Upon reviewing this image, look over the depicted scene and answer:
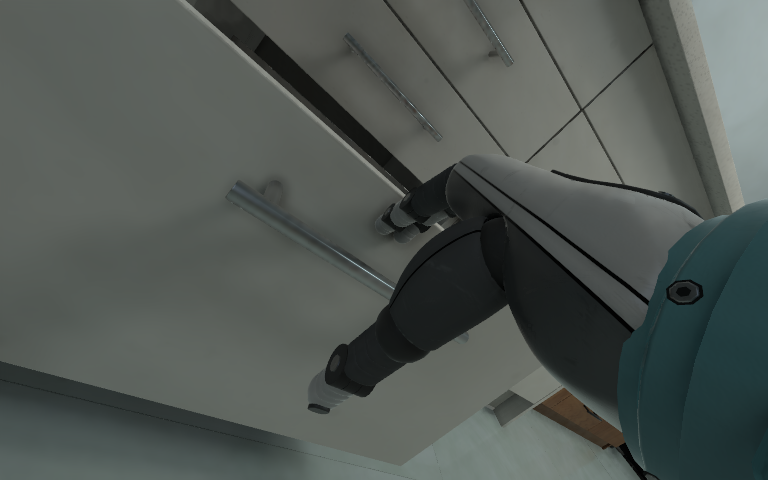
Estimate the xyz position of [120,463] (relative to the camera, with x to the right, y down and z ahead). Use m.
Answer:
(-0.298, 0.253, 0.337)

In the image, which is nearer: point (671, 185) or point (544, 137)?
point (544, 137)

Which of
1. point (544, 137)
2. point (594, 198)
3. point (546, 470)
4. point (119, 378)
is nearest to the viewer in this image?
point (594, 198)

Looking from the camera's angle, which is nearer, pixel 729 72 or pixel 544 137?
pixel 544 137

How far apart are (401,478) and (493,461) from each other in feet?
1.48

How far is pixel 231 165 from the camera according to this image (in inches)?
7.15

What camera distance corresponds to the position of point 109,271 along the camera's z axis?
0.659 ft

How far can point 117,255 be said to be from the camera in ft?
0.64

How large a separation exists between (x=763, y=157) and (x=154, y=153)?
2.38m

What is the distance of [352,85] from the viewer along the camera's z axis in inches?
17.95

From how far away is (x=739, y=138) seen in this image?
1.36 metres

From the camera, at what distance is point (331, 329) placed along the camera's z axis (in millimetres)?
264

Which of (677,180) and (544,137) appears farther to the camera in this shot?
(677,180)

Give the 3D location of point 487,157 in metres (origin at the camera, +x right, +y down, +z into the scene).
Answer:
(0.040, -0.032, 0.114)

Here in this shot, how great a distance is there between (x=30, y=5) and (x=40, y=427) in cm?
40.8

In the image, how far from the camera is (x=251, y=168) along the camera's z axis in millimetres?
185

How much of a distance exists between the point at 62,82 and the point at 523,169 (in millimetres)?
219

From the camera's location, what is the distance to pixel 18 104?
0.15 metres

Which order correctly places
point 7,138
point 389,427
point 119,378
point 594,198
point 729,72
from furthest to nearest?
point 729,72, point 389,427, point 119,378, point 7,138, point 594,198

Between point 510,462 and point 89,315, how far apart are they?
1176 millimetres

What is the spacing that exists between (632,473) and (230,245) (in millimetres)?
3003

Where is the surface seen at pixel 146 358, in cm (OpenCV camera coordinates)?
(-19.4, 9.7, 24.3)

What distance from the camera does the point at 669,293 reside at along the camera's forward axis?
1.73 inches
